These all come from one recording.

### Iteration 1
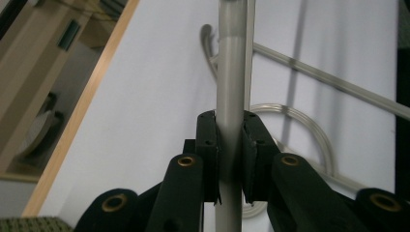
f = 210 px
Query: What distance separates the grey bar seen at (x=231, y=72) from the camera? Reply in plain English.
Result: Looks like 9.1 cm.
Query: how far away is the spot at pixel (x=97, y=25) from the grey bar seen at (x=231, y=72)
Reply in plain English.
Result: Approximately 182.8 cm.
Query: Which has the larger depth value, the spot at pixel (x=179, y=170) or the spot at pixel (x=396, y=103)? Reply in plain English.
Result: That's the spot at pixel (x=396, y=103).
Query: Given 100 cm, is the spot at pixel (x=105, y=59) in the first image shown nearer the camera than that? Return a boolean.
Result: true

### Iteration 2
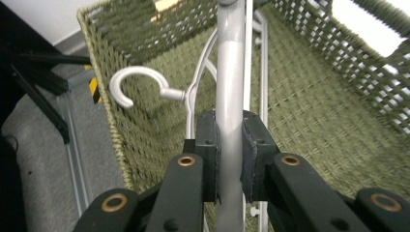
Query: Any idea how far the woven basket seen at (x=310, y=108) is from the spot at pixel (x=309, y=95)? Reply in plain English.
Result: About 1.6 cm apart.

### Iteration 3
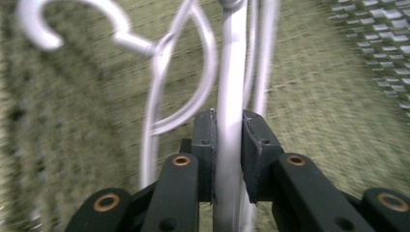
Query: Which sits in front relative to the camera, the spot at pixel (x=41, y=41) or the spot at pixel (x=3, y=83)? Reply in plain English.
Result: The closer one is the spot at pixel (x=3, y=83).
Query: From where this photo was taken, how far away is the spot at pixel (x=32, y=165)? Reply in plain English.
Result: Somewhere near 9.0 cm.
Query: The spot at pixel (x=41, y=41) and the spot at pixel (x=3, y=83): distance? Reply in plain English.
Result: That's roughly 4.2 cm.
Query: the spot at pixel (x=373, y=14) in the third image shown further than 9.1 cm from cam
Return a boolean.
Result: true
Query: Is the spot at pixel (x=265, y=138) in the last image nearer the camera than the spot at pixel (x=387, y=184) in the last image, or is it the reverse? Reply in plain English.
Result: The spot at pixel (x=265, y=138) in the last image is the nearer one.
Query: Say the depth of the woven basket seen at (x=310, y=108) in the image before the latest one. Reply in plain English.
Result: I'd estimate 26.5 cm.
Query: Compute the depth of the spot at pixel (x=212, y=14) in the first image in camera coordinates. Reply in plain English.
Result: Close to 37.5 cm.
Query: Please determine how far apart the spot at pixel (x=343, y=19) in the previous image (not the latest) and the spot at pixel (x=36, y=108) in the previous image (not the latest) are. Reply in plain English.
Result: About 144.7 cm apart.
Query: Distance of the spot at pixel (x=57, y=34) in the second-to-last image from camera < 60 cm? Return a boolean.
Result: false
